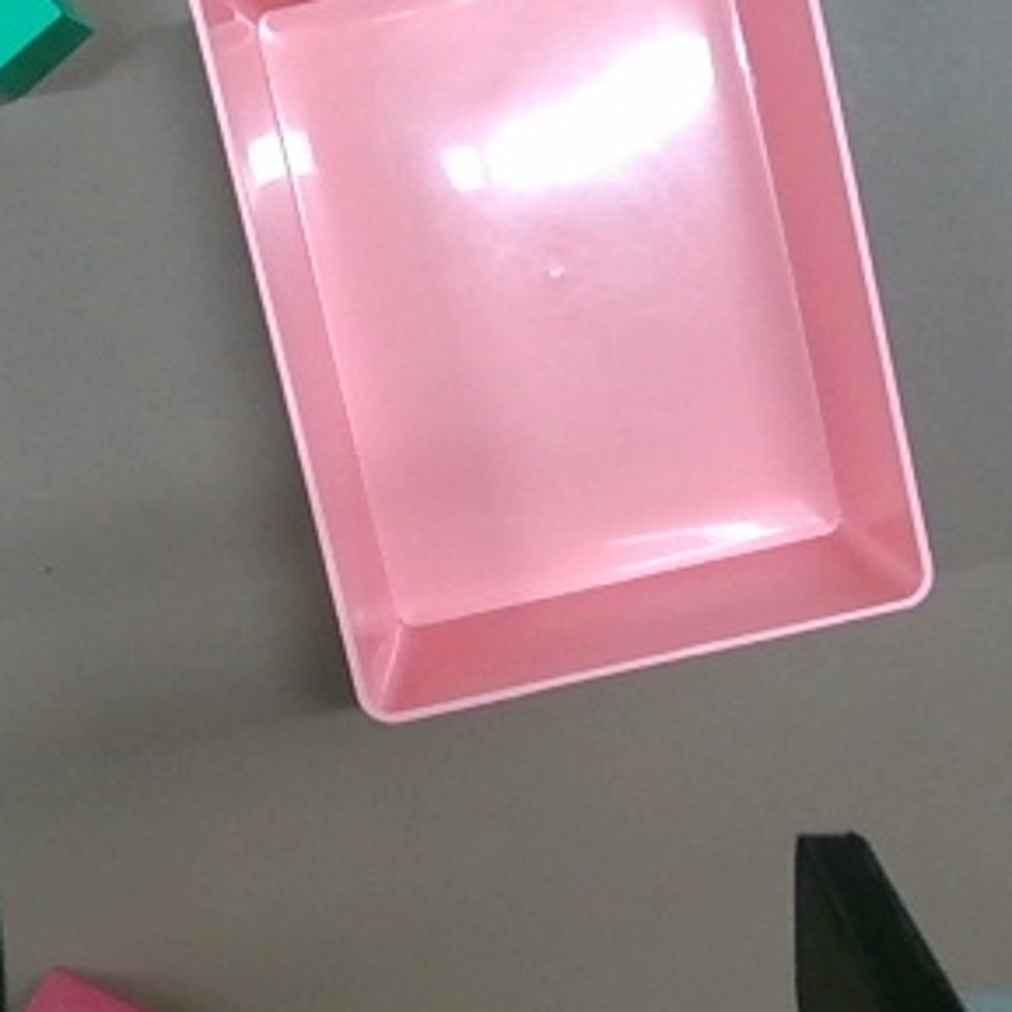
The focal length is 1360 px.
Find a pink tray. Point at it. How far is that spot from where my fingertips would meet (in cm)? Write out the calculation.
Where the fingertips would meet: pixel (398, 859), depth ≈ 16.4 cm
Pink tray: pixel (530, 106), depth ≈ 62.7 cm
Forward = object depth - fingertip depth = 62.7 - 16.4 = 46.3 cm
Right of the fingertips ≈ 3.0 cm
Down from the fingertips ≈ -18.0 cm
Straight-line distance = √(forward² + right² + down²) = √(46.3² + 3.0² + (-18.0)²) = 49.8 cm
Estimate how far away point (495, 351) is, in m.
0.64
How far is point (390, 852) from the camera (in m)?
0.66
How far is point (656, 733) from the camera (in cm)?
65.8
